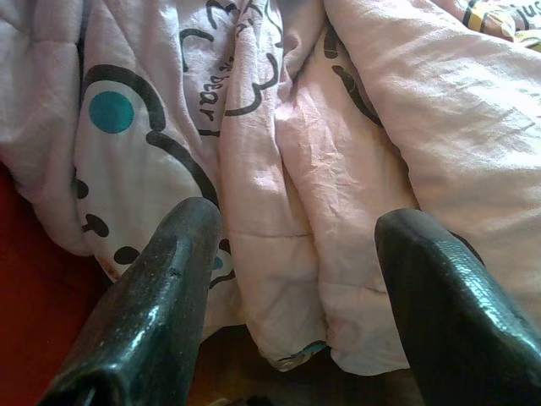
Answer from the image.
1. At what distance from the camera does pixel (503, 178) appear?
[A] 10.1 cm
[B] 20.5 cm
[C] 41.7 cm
B
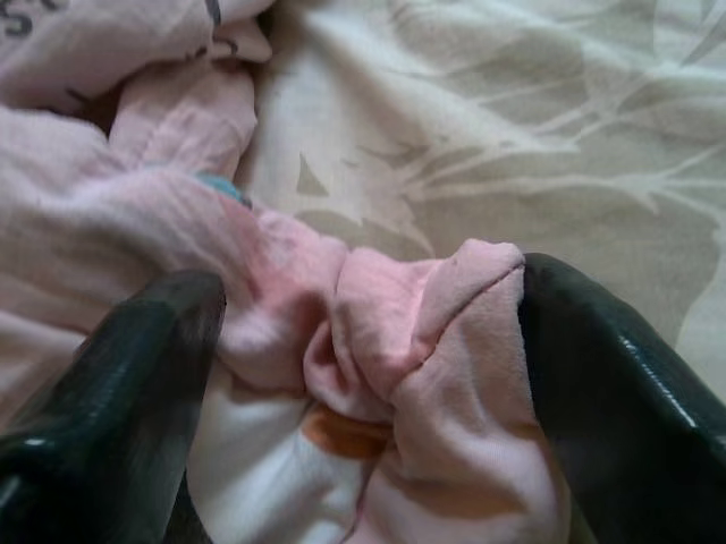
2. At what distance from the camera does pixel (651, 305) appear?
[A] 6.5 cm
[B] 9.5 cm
B
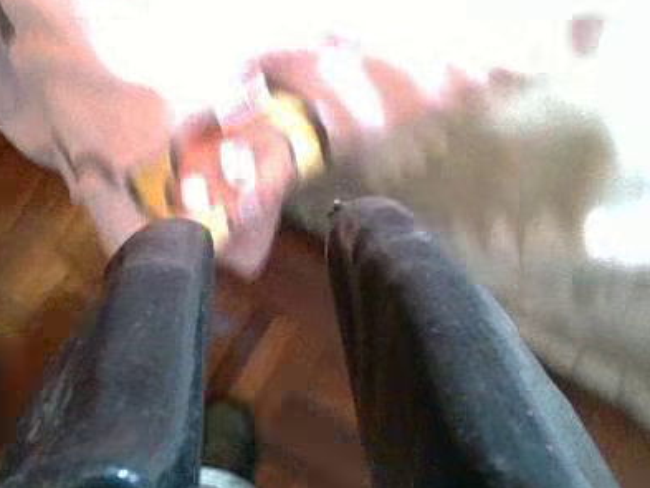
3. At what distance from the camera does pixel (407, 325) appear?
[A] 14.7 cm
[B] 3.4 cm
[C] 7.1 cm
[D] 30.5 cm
C
